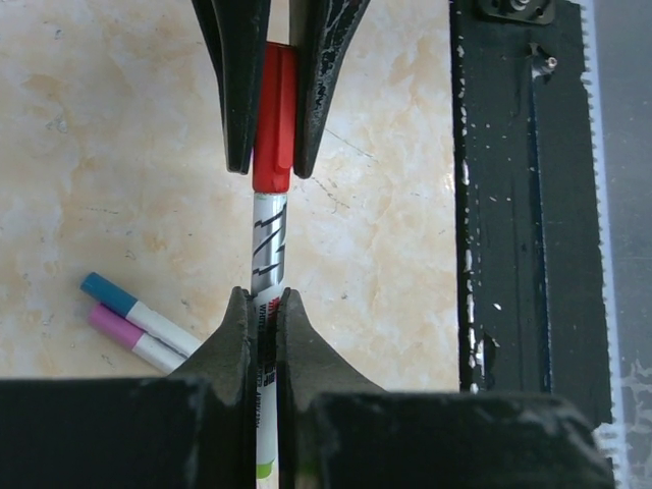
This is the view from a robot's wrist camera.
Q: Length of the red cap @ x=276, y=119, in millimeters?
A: ~38 mm
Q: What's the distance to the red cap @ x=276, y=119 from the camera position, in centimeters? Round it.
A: ~12 cm
